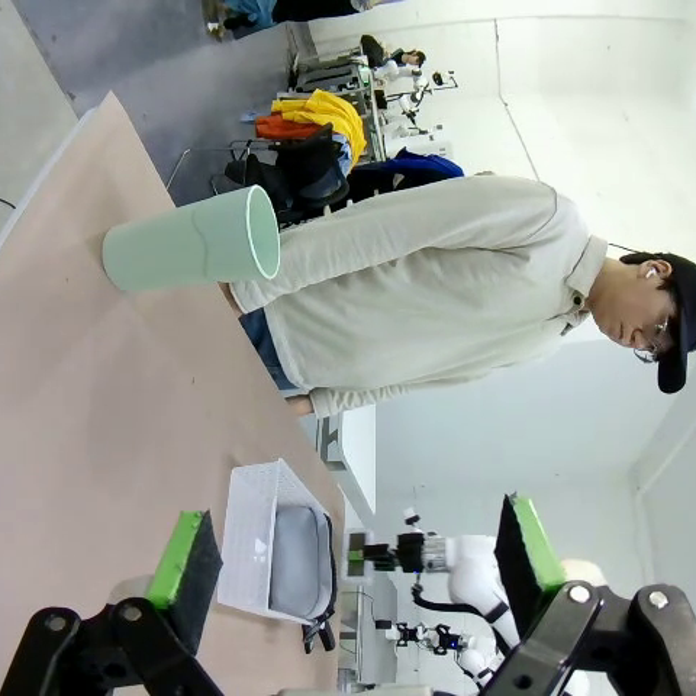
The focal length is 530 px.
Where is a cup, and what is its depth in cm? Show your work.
Position in the image: (190, 241)
Endpoints: (187, 205), (194, 283)
Apparent size = √((194 − 187)² + (283 − 205)²) = 78 px
Real size ≈ 7.1 cm
Depth = focal length × real size / apparent size = 530 × 7.1 / 78 = 48.2 cm
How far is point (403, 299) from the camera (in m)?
0.89
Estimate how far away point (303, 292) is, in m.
0.92
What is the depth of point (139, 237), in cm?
46.3
